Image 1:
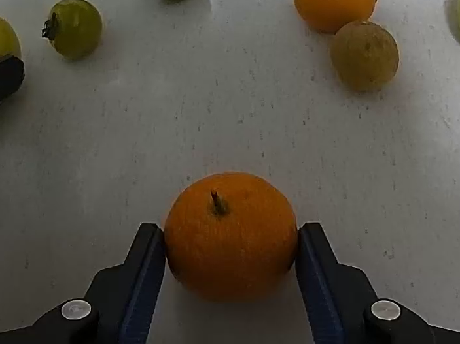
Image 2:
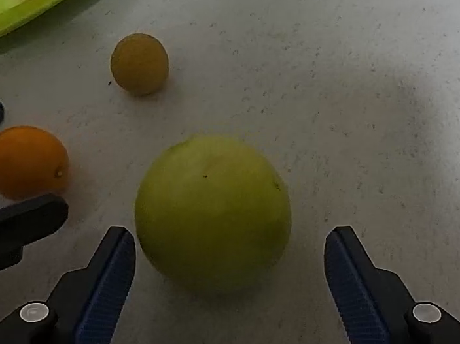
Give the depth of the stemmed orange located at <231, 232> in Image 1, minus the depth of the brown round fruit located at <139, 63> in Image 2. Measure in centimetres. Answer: -6.1 cm
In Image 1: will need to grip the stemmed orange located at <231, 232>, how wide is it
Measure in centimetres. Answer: Approximately 3.7 cm
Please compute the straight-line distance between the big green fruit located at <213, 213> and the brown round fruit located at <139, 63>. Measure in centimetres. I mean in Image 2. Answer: Approximately 8.4 cm
